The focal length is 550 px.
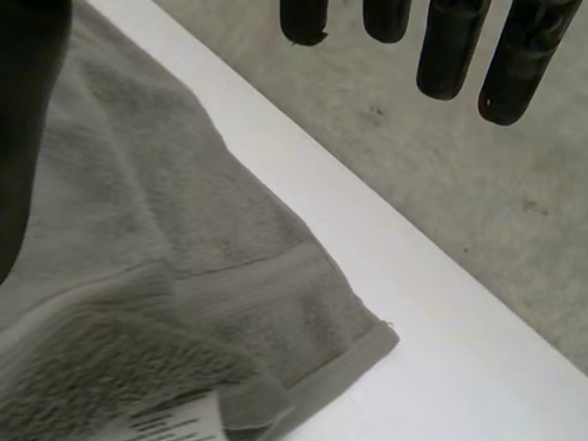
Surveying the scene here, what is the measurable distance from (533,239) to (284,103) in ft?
1.12

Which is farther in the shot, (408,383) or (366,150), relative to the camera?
(366,150)

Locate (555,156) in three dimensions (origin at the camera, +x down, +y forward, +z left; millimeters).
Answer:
(-70, 599, -283)

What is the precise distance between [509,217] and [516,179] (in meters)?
0.04

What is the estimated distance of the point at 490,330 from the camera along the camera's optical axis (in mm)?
557

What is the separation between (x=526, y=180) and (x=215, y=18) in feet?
1.42

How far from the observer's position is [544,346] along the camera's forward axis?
62.7 centimetres

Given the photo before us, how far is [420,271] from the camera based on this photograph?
0.57 metres

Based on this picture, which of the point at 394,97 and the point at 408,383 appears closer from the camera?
the point at 408,383

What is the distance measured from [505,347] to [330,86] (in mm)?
359

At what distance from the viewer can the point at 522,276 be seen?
641mm

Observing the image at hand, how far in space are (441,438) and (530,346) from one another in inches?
11.30

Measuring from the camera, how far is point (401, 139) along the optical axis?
658mm

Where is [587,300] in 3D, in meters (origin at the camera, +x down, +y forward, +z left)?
(0.090, 0.620, -0.331)

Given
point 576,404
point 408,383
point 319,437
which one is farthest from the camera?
point 576,404

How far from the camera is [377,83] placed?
0.65 m

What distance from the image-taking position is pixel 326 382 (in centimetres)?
33.6

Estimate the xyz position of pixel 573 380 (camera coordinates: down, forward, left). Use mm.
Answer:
(176, 602, -308)

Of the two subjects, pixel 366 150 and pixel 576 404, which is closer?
pixel 576 404

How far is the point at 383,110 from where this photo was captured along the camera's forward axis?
65.9 cm

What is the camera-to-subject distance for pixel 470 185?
2.099ft

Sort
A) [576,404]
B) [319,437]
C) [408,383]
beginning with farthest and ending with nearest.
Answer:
[576,404], [408,383], [319,437]

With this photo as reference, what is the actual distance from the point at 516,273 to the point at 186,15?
20.90 inches
